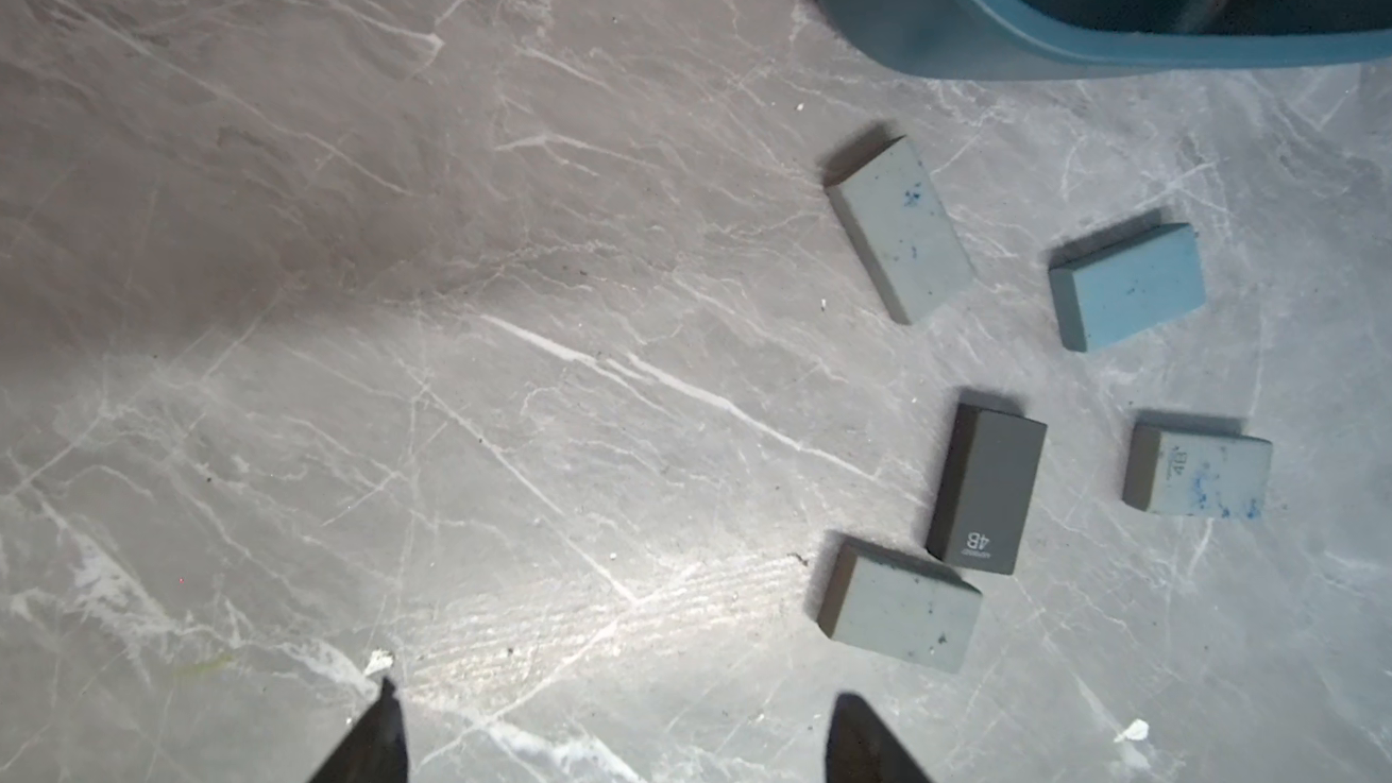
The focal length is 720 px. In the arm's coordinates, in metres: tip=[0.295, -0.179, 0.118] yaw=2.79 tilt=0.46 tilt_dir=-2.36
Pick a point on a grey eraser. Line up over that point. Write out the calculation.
Grey eraser: pixel (903, 601)
Spot straight below the gripper: (545, 506)
Gap right in the picture ≈ 0.104 m
Gap up in the picture ≈ -0.030 m
Picture right, in the arm's axes = (cos(yaw), sin(yaw)) = (cos(2.79), sin(2.79)) = (-0.939, 0.344)
Picture up, in the arm's axes = (-sin(yaw), cos(yaw)) = (-0.344, -0.939)
Move = gap right · picture right + gap up · picture up = 0.104 · (-0.939, 0.344) + (-0.030) · (-0.344, -0.939) = (-0.087, 0.064) m
New position = tip + move = (0.295, -0.179) + (-0.087, 0.064) = (0.208, -0.115) m
Length of the move = √((-0.087)² + 0.064²) = 0.108 m
Already lined up (within 0.02 m)? 0.108 ≥ 0.02, so no
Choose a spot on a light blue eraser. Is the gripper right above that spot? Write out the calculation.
Light blue eraser: pixel (1130, 287)
Spot straight below the gripper: (545, 506)
Gap right in the picture ≈ 0.175 m
Gap up in the picture ≈ 0.056 m
Picture right, in the arm's axes = (cos(yaw), sin(yaw)) = (cos(2.79), sin(2.79)) = (-0.939, 0.344)
Picture up, in the arm's axes = (-sin(yaw), cos(yaw)) = (-0.344, -0.939)
Move = gap right · picture right + gap up · picture up = 0.175 · (-0.939, 0.344) + 0.056 · (-0.344, -0.939) = (-0.184, 0.008) m
New position = tip + move = (0.295, -0.179) + (-0.184, 0.008) = (0.111, -0.171) m
Length of the move = √((-0.184)² + 0.008²) = 0.184 m
Lined up (within 0.02 m)? 0.184 ≥ 0.02, so no
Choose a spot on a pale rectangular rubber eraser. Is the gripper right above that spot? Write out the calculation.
Pale rectangular rubber eraser: pixel (1193, 473)
Spot straight below the gripper: (545, 506)
Gap right in the picture ≈ 0.203 m
Gap up in the picture ≈ 0.001 m
Picture right, in the arm's axes = (cos(yaw), sin(yaw)) = (cos(2.79), sin(2.79)) = (-0.939, 0.344)
Picture up, in the arm's axes = (-sin(yaw), cos(yaw)) = (-0.344, -0.939)
Move = gap right · picture right + gap up · picture up = 0.203 · (-0.939, 0.344) + 0.001 · (-0.344, -0.939) = (-0.191, 0.069) m
New position = tip + move = (0.295, -0.179) + (-0.191, 0.069) = (0.104, -0.110) m
Length of the move = √((-0.191)² + 0.069²) = 0.203 m
Lined up (within 0.02 m)? 0.203 ≥ 0.02, so no
